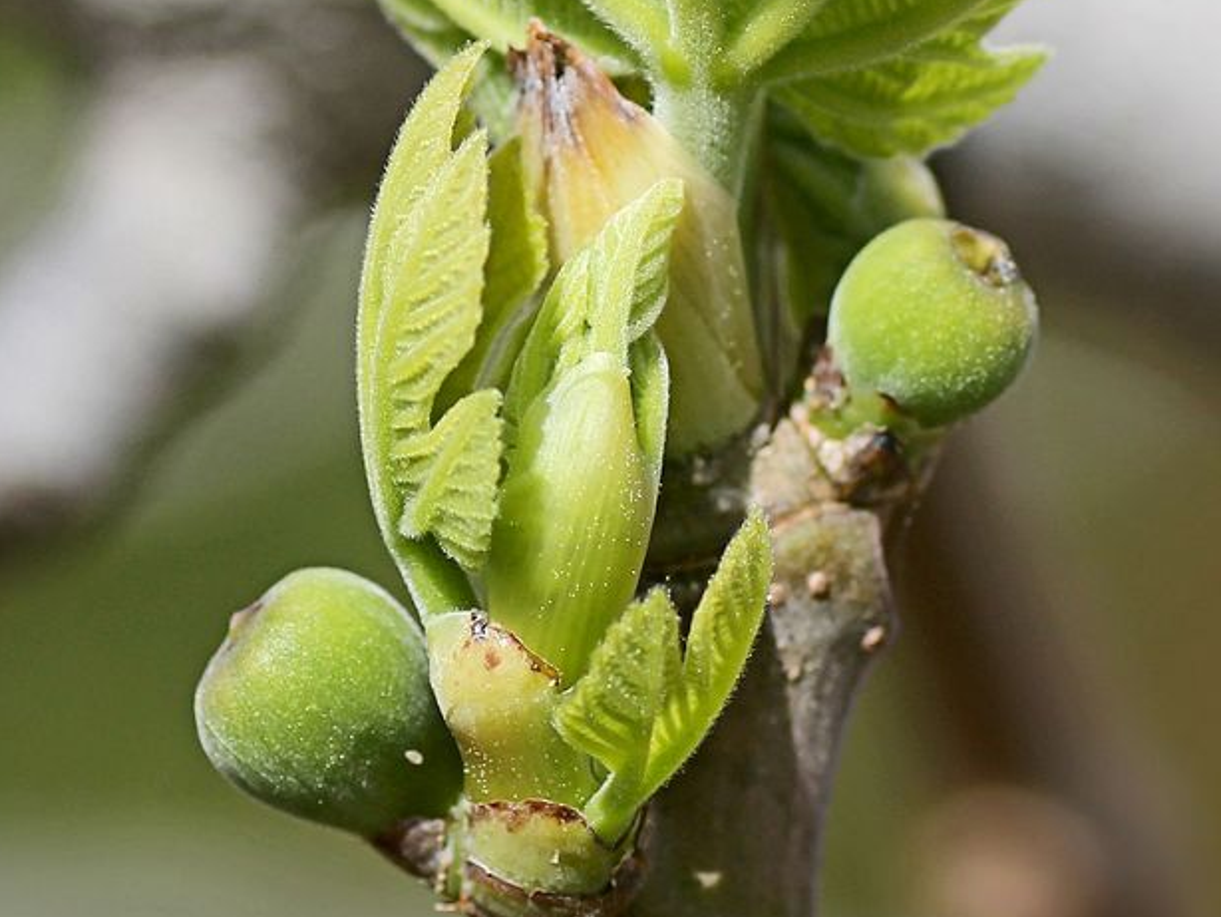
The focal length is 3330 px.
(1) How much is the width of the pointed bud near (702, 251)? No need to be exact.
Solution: 1 cm.
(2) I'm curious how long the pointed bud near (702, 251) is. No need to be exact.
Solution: 2 cm.
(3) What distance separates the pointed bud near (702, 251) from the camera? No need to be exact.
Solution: 17 cm.
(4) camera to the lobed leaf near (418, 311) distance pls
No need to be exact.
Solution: 17 cm.
